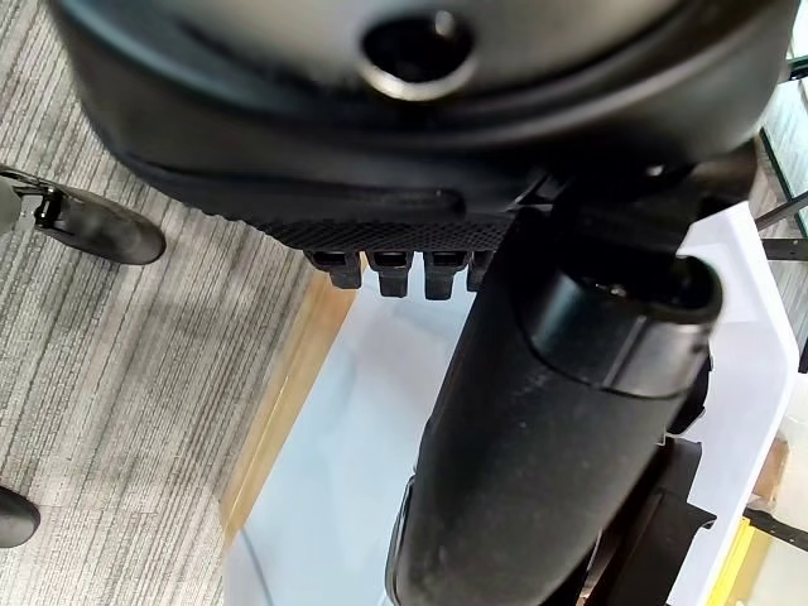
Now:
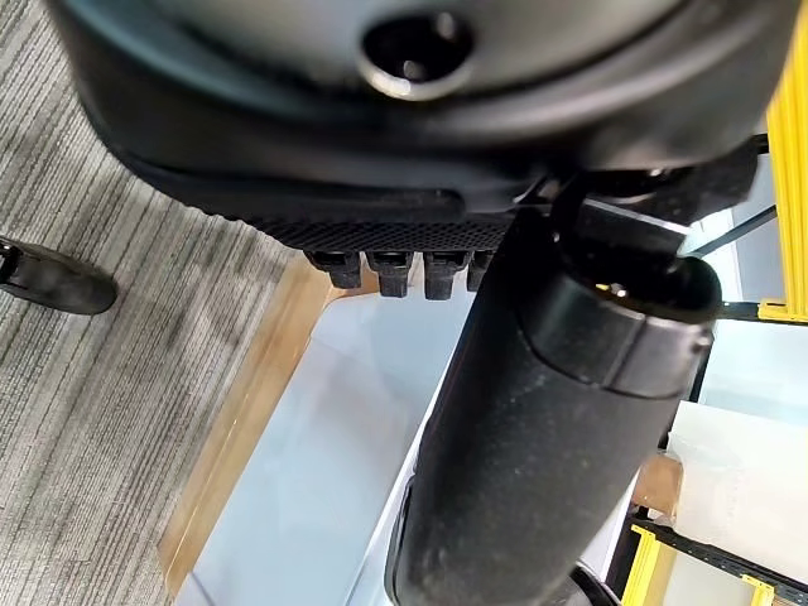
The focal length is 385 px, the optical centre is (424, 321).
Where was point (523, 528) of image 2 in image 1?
on the gripper
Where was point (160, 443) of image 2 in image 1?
[218, 399]
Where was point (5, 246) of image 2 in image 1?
[49, 189]
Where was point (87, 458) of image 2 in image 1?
[148, 412]
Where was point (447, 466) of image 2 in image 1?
on the gripper
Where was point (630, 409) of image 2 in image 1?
on the gripper
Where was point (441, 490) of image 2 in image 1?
on the gripper
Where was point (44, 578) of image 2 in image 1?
[113, 528]
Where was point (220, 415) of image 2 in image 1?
[275, 373]
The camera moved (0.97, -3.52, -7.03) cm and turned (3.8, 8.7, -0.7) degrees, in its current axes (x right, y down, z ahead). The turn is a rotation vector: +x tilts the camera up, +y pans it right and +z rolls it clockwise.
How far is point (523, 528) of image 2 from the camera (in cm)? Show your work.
Match in image 1: it moves with the camera, so can't triangulate
Depth by eye ≈ 7.7 cm
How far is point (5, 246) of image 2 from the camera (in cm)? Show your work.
Match in image 1: (49, 189)
Lens distortion: too large to triangulate
Depth by eye ≈ 41.5 cm
